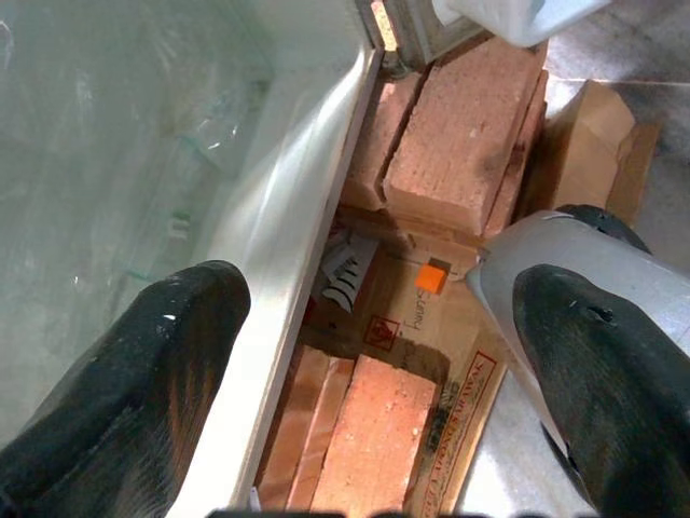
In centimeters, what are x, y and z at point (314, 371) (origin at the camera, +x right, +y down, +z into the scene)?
(-3.4, 10.7, 41.7)

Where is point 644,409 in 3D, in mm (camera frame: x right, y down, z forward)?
(41, 21, 60)

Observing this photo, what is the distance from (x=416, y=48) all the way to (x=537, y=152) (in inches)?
9.54

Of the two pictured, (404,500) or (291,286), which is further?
(404,500)

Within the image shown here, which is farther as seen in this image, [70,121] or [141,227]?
[141,227]

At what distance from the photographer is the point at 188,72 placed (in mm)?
330

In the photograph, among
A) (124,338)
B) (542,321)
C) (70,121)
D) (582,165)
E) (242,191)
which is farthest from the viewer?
(582,165)

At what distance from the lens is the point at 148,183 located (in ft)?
1.048

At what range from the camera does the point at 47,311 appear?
0.270 meters

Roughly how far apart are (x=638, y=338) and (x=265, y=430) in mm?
313

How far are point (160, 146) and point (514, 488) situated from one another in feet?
1.624

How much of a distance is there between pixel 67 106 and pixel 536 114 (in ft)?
1.379

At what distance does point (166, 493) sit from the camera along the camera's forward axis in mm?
69

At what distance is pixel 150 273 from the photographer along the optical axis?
0.336 metres

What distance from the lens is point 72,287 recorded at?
282 mm

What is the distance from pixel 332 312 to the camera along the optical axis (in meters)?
0.605

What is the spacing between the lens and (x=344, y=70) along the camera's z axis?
15.31 inches

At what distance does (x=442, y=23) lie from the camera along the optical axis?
34.3 cm

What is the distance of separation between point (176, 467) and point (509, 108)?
407 mm

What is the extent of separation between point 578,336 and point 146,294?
0.075 meters

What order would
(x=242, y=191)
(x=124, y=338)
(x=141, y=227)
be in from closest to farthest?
(x=124, y=338) < (x=141, y=227) < (x=242, y=191)

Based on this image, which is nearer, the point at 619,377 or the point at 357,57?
the point at 619,377

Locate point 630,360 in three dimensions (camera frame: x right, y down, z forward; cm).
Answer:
(4.1, 1.5, 6.3)
